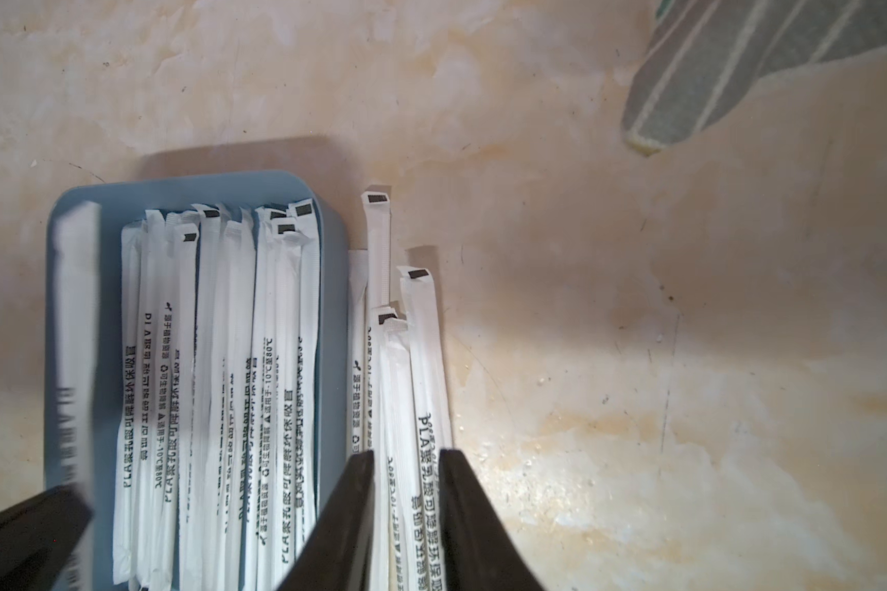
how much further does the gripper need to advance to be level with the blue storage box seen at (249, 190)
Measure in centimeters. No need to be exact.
13 cm along the approach axis.
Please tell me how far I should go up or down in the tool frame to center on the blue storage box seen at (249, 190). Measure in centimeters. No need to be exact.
Go 5 cm up.
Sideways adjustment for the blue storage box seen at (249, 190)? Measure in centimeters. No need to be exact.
Looks like 8 cm left.
